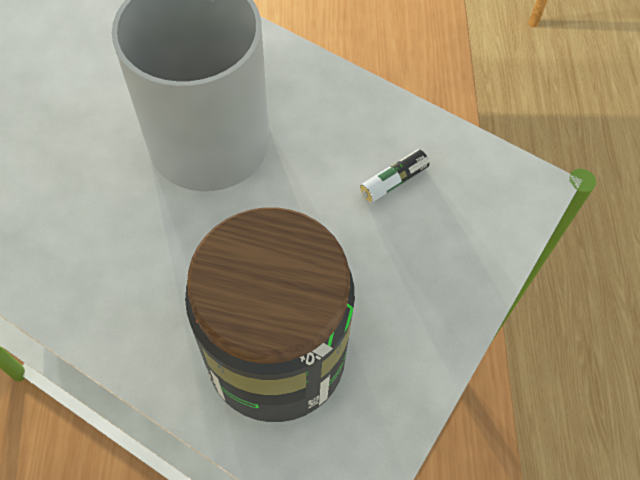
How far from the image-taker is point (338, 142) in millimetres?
531

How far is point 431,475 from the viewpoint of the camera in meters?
0.888

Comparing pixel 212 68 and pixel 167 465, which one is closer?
pixel 212 68

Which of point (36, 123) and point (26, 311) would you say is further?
point (36, 123)

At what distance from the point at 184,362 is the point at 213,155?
0.427 feet

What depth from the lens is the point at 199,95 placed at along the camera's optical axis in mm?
419

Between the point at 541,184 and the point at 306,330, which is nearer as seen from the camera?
the point at 306,330

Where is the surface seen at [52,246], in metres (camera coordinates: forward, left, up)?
(0.488, 0.175, -0.004)

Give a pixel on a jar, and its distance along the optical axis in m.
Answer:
[271,312], 0.344 m

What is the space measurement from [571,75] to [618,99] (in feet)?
0.440

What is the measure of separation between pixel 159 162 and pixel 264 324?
7.81 inches

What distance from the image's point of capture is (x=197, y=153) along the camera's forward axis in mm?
469

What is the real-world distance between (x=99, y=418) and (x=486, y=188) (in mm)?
598

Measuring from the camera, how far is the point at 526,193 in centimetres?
51.4

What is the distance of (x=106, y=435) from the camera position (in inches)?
35.28

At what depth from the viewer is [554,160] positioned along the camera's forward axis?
72.18 inches

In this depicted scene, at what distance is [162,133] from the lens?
0.458 m

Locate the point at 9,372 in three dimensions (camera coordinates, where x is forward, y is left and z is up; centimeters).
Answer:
(89.7, 37.3, -15.9)
